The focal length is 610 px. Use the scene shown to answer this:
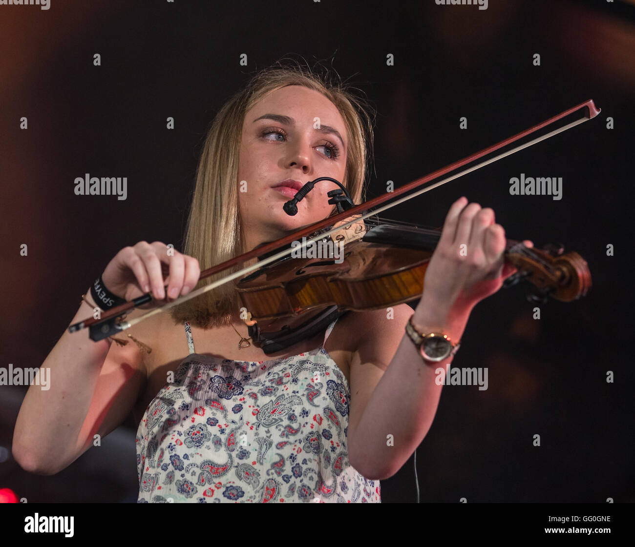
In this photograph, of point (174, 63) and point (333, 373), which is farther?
point (174, 63)

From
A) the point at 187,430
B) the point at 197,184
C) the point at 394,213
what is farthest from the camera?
the point at 394,213

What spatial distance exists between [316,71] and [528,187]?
84 centimetres

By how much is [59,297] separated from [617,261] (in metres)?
1.80

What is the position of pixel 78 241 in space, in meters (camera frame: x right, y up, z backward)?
(-0.82, 0.11, -2.09)

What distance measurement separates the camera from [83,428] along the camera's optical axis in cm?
129

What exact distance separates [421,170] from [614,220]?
618 millimetres

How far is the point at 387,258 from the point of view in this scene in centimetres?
104

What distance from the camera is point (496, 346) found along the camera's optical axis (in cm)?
192

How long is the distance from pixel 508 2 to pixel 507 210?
0.69 metres

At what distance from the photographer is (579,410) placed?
1.83m

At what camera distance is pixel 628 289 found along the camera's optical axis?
183cm

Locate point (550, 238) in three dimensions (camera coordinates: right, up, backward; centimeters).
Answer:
(72, 11, -189)

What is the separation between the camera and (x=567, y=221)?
74.2 inches

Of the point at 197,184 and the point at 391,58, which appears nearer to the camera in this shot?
the point at 197,184

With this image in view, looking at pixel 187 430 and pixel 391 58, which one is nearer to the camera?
pixel 187 430

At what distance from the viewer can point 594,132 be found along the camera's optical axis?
6.17 feet

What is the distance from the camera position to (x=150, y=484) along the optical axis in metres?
1.29

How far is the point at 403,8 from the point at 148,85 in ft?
3.03

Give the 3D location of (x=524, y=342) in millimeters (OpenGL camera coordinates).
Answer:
(642, -213, -1892)

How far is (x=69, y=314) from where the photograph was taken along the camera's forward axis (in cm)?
209

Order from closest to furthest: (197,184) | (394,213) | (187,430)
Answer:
1. (187,430)
2. (197,184)
3. (394,213)

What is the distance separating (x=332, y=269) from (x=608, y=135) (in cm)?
119
